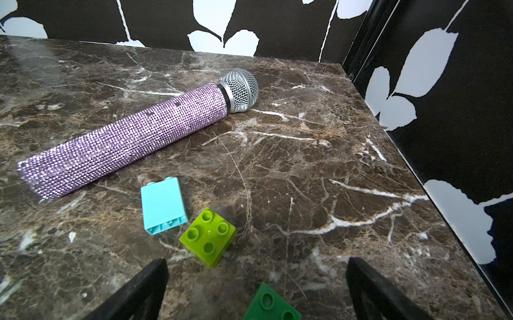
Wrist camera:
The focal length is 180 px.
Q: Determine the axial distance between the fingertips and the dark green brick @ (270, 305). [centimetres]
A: That'd be 0.7 cm.
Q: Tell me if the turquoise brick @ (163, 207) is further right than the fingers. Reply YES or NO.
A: NO
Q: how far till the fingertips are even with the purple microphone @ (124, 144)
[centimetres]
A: About 9.5 cm.
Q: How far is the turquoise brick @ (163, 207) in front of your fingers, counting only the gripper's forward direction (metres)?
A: That'd be 0.060 m.
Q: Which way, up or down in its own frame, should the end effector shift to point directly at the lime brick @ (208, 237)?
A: For pointing at the lime brick @ (208, 237), the required vertical shift in the gripper frame is down.
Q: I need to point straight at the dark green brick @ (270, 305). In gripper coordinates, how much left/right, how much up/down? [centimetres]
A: To center the dark green brick @ (270, 305) on the tool axis, the gripper moves 1.1 cm right and 4.6 cm down.
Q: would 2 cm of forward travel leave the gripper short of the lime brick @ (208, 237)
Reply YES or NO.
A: YES
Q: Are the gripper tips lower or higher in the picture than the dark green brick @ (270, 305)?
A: In the picture, the gripper tips appear higher than the dark green brick @ (270, 305).
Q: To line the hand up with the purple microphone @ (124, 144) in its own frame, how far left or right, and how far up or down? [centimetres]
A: The gripper should go 12.2 cm left and 2.9 cm up.
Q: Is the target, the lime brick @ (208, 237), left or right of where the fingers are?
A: Left!
